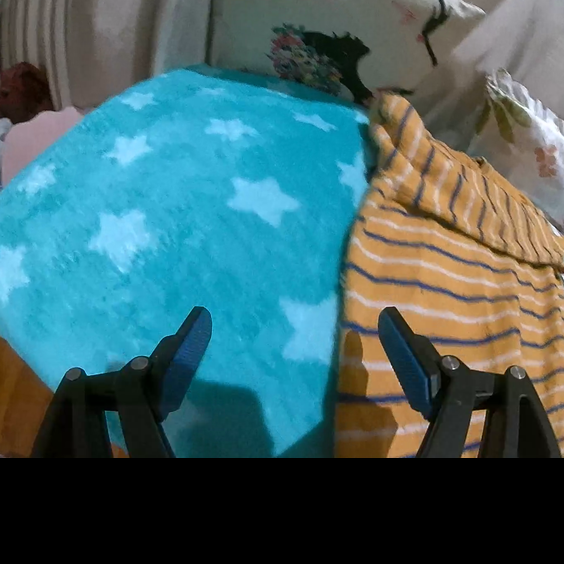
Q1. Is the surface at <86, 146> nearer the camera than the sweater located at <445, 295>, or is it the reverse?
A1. The sweater located at <445, 295>

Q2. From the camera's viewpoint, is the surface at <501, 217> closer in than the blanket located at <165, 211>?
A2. No

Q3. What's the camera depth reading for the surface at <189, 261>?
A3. 15.9 cm

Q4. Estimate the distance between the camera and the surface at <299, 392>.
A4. 11.9 cm

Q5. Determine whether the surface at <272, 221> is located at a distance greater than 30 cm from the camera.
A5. No

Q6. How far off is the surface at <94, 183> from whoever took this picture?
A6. 18.4 cm

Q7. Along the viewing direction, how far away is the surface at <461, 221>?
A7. 21.2 cm

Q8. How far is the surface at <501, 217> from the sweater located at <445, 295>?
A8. 17.5 cm

